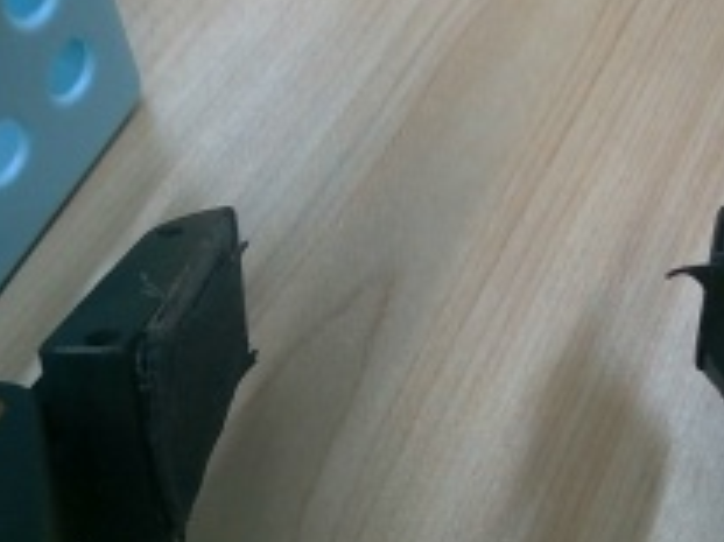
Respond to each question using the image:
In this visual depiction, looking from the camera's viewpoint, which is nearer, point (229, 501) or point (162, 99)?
point (229, 501)

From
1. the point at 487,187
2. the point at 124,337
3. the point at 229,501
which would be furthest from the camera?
the point at 487,187

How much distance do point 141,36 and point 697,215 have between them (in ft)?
0.332

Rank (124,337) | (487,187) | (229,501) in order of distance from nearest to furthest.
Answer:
(124,337)
(229,501)
(487,187)

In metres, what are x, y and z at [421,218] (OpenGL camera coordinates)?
(0.010, 0.009, -0.124)

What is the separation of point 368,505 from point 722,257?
58 millimetres

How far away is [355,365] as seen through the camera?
0.114 metres

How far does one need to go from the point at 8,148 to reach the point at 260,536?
6.1 centimetres

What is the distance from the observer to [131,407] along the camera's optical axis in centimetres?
7.1

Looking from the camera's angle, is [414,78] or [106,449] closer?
[106,449]

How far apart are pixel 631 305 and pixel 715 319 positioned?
1.8cm

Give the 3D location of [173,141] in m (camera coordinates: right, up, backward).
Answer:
(-0.031, 0.021, -0.129)

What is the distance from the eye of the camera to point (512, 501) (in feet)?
0.348

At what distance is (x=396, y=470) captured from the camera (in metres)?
0.108

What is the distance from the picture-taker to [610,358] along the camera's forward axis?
11.5 centimetres

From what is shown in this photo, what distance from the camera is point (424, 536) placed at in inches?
4.10

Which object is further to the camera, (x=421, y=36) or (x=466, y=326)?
(x=421, y=36)

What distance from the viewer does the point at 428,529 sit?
0.104m

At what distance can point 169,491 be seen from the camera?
0.248 ft

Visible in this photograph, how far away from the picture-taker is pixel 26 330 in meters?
0.115

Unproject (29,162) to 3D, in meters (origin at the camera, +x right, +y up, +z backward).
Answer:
(-0.045, 0.015, -0.109)

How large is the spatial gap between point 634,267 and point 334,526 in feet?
0.204

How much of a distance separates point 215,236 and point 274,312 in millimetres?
26
